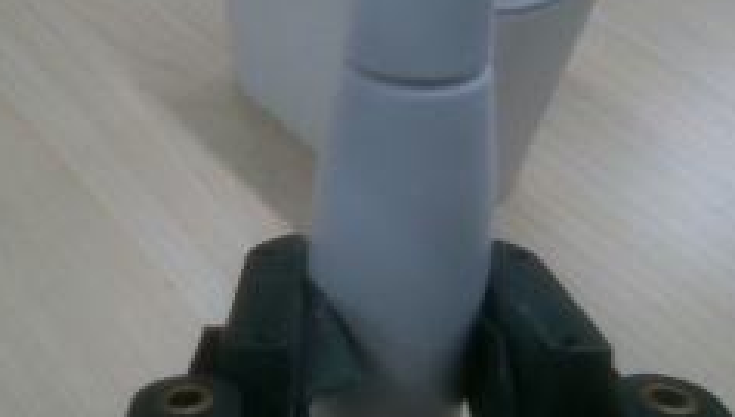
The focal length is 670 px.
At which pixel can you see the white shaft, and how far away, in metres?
[406,183], 0.079 metres

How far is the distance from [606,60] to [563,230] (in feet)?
0.422

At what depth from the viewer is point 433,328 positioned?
8.8cm

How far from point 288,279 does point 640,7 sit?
38.8 cm

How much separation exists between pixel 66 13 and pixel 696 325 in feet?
1.116

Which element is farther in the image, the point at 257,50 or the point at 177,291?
the point at 257,50

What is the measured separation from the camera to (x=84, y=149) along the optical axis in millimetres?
296

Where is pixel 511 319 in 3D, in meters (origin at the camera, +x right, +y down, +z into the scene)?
(0.018, 0.014, 0.084)

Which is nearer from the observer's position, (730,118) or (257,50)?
(257,50)

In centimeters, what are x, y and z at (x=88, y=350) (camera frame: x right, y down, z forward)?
(-10.2, 5.2, 23.5)

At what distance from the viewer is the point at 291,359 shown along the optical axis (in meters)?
0.071

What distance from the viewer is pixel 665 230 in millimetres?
302

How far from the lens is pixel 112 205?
0.278 m

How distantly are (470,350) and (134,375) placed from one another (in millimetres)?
174

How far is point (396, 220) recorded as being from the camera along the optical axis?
0.264 feet

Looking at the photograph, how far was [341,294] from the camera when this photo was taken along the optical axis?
0.286 ft

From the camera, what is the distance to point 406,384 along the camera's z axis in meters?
0.091

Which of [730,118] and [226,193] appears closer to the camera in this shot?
[226,193]
